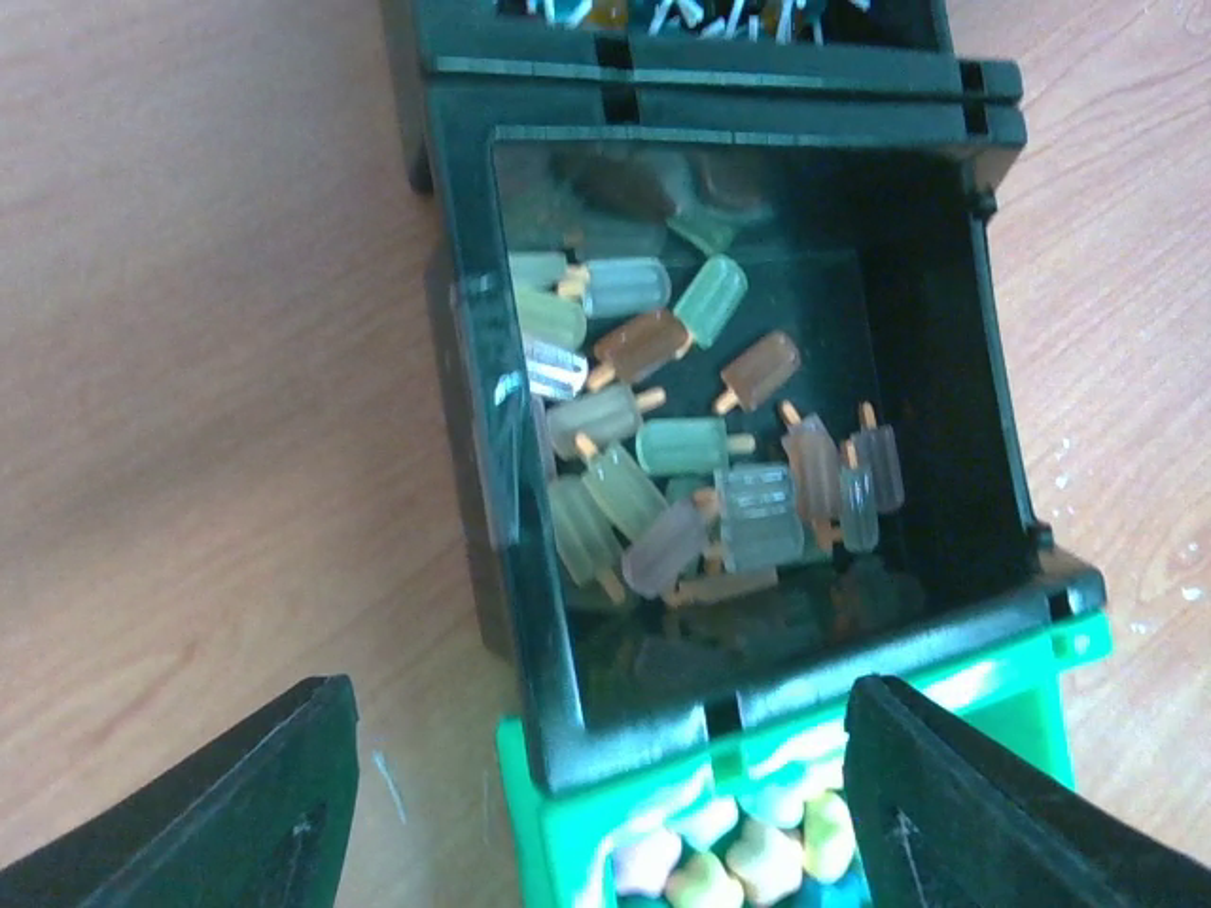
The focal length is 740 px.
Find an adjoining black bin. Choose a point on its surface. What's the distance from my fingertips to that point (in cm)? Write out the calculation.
Where the fingertips would meet: at (603, 724), depth ~ 9.5 cm
Adjoining black bin: at (863, 263), depth ~ 24.6 cm
Forward = object depth - fingertip depth = 24.6 - 9.5 = 15.1 cm
Right of the fingertips ~ 8.8 cm
Down from the fingertips ~ -9.9 cm
Straight-line distance = sqrt(forward**2 + right**2 + down**2) = sqrt(15.1**2 + 8.8**2 + (-9.9)**2) = 20.1 cm
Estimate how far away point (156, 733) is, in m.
0.167
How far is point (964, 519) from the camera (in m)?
0.225
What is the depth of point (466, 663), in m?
0.194
